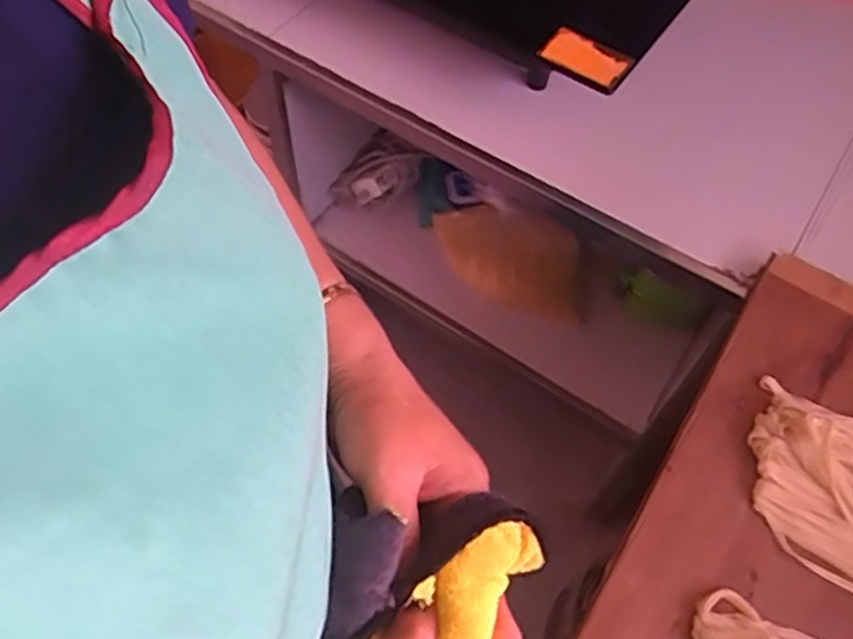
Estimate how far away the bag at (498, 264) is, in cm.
110.7
